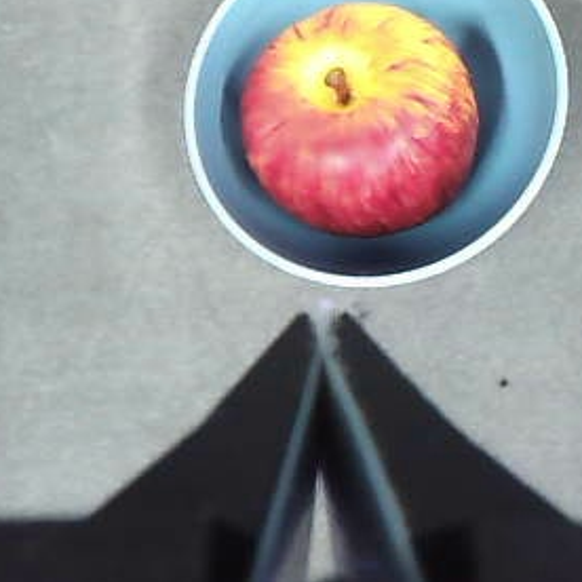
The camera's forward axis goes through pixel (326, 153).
Q1. position of the apple wrt camera, x forward, y left, z up, units m?
A1. [0.282, -0.009, 0.011]

